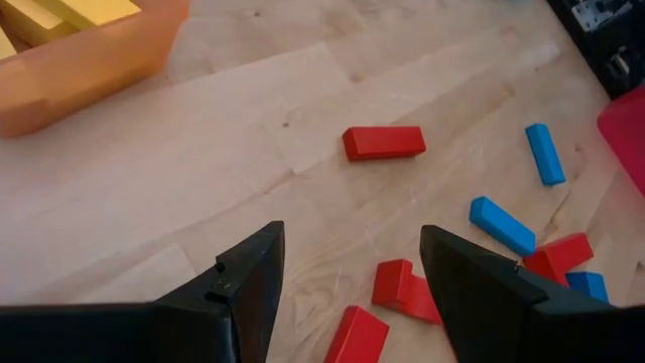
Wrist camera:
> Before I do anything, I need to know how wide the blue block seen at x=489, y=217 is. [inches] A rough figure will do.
1 inch
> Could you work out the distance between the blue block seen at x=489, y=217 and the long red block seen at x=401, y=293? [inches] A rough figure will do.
5 inches
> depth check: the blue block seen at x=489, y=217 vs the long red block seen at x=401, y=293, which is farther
The blue block
